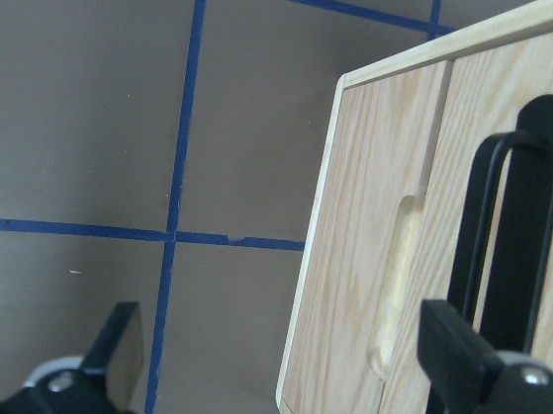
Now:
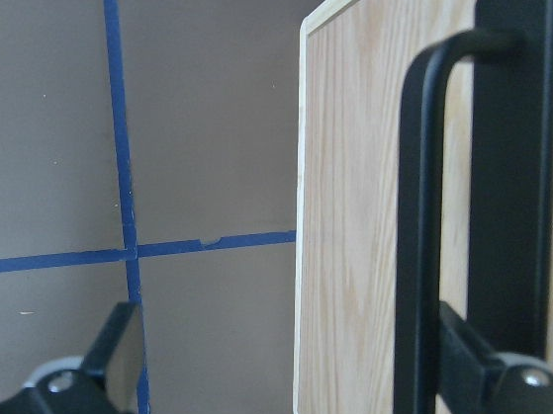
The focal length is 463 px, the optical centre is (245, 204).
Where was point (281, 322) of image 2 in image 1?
[279, 316]
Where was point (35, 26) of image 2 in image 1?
[132, 39]
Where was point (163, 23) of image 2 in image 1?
[233, 56]
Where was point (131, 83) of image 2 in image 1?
[198, 99]
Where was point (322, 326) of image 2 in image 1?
[321, 320]
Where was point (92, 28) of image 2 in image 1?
[177, 49]
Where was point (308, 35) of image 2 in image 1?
[344, 88]
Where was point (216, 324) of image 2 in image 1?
[227, 308]
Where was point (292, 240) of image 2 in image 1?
[300, 249]
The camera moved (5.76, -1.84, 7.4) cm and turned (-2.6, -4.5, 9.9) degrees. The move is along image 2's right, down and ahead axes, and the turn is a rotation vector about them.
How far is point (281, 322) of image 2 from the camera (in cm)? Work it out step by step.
Same point in image 1: (279, 316)
Lens distortion: small
Without the rotation = (279, 316) rotated by (2.6, 4.5, -9.9) degrees = (332, 285)
Disparity in x = 332 − 281 = 51 px
Pixels from centre = 332 − 245 = 87 px
Depth = (focal length × move right − pixels from centre × move ahead) ÷ disparity = (463 × 5.76 − 87 × 7.4) ÷ 51 = (2666.88 − 643.8) ÷ 51 = 2023.08 ÷ 51 = 39.7 cm
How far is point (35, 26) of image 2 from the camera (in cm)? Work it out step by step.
Same point in image 1: (132, 39)
Lens distortion: small
Without the rotation = (132, 39) rotated by (2.6, 4.5, -9.9) degrees = (140, 37)
Disparity in x = 140 − 35 = 105 px
Pixels from centre = 140 − 245 = -105 px
Depth = (focal length × move right − pixels from centre × move ahead) ÷ disparity = (463 × 5.76 − (-105) × 7.4) ÷ 105 = (2666.88 − (-777)) ÷ 105 = 3443.88 ÷ 105 = 32.8 cm
